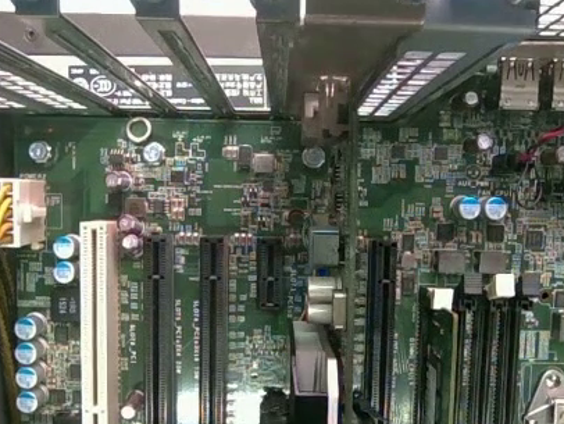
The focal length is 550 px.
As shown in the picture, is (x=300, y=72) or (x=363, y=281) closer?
(x=300, y=72)

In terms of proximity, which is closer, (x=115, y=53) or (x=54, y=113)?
(x=115, y=53)

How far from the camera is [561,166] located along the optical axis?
0.20 metres

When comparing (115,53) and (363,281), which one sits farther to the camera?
(363,281)

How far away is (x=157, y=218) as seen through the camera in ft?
0.66

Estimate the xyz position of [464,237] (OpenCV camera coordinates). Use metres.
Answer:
(0.068, 0.009, 0.201)

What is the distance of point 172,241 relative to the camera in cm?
20.1

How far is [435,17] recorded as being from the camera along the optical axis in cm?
9.2

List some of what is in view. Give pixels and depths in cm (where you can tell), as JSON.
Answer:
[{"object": "motherboard", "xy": [209, 200], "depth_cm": 20.2}, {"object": "gpu", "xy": [314, 389]}]

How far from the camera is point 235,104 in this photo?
0.18 m

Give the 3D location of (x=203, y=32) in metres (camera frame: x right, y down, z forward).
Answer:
(-0.015, -0.034, 0.106)

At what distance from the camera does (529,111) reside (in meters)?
0.20

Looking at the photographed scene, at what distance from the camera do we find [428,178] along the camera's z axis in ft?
0.66

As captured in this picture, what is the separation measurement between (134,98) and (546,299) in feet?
0.53

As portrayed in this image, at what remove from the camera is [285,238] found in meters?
0.20

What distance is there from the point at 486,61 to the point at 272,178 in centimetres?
10.1

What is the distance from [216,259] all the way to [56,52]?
0.325ft
